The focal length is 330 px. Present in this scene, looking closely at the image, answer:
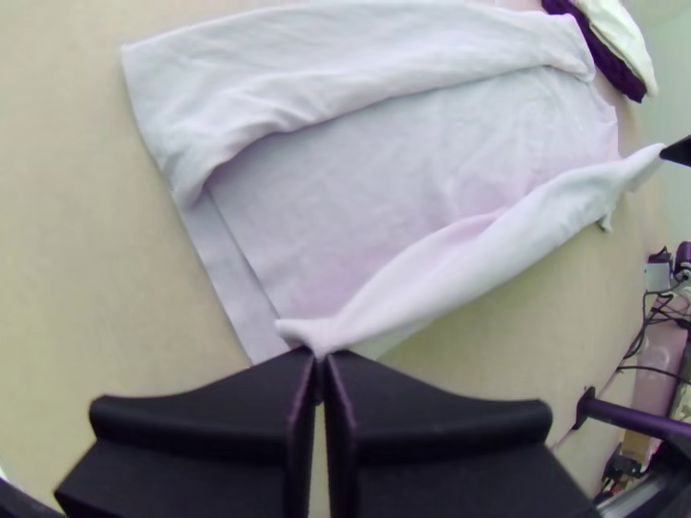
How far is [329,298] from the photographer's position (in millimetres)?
216

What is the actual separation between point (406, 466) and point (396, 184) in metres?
0.214

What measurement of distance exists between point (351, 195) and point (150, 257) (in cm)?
13.8

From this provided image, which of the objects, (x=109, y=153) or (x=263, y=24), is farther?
(x=263, y=24)

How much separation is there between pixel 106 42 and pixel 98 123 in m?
0.076

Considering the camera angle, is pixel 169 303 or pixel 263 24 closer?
pixel 169 303

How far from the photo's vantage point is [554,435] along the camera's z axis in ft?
1.043

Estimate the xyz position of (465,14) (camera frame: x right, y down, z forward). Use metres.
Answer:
(0.140, -0.271, 0.277)

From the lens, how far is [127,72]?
0.559 ft

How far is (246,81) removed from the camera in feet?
0.659

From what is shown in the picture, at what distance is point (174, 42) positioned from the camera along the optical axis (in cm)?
18.3

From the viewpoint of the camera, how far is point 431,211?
0.803ft

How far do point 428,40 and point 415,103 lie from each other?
0.280 ft

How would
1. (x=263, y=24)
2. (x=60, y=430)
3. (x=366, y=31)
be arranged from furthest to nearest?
(x=366, y=31), (x=263, y=24), (x=60, y=430)

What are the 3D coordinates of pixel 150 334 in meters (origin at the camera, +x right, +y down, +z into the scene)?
(-0.120, 0.047, 0.176)

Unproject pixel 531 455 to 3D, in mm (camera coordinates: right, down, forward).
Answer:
(30, 31, 40)

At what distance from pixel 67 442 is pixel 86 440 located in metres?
0.019

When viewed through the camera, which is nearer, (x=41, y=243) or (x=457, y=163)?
(x=41, y=243)

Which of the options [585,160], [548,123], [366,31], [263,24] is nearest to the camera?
[263,24]

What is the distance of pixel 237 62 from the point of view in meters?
0.200

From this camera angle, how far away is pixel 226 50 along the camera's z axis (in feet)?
0.645

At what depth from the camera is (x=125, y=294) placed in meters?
0.171

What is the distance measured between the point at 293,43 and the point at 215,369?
243mm
